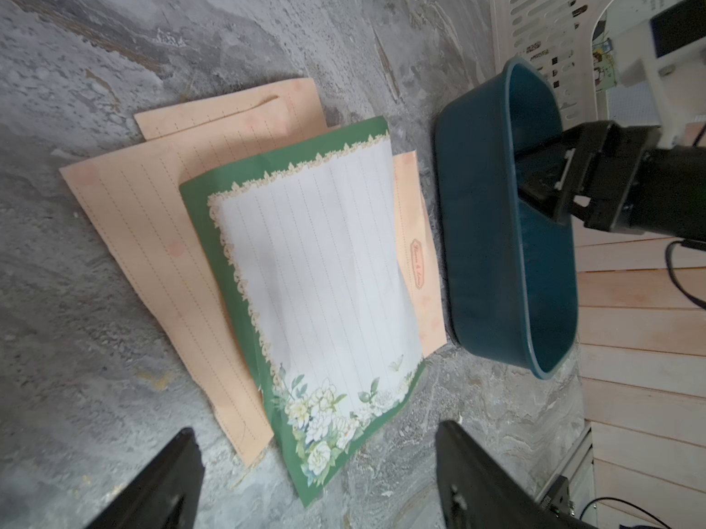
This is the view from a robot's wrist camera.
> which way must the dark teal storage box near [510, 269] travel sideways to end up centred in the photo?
left
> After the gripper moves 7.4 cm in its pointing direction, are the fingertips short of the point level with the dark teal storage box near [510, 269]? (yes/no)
yes
